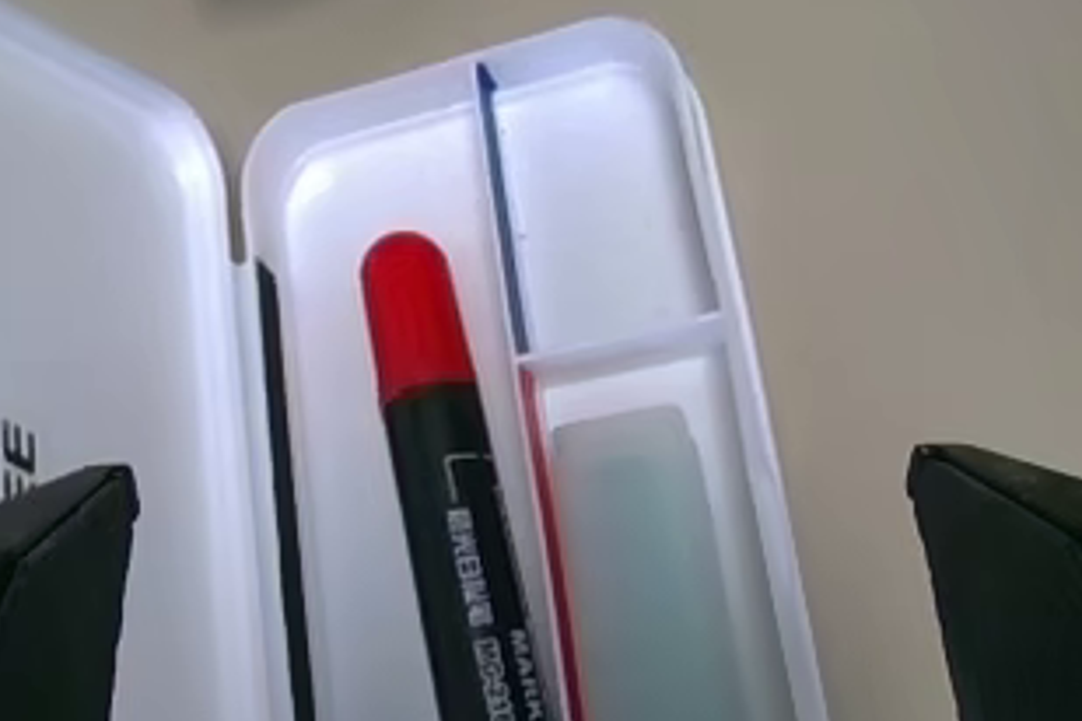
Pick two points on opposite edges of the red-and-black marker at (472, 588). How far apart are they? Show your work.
True size: about 1.6 cm
Edges: (420, 598), (517, 580)
Size in the image = sqrt((517 - 420)^2 + (598 - 580)^2) = 99 px
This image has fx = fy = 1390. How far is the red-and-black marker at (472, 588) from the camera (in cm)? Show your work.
Distance from the camera = focal length * true size / size in the image = 1390 * 1.6 / 99 = 22.5 cm
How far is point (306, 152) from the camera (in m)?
0.269
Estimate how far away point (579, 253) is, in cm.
25.1
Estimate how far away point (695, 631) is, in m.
0.222
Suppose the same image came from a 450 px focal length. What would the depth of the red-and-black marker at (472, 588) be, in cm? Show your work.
Distance from the camera = focal length * true size / size in the image = 450 * 1.6 / 99 = 7.3 cm
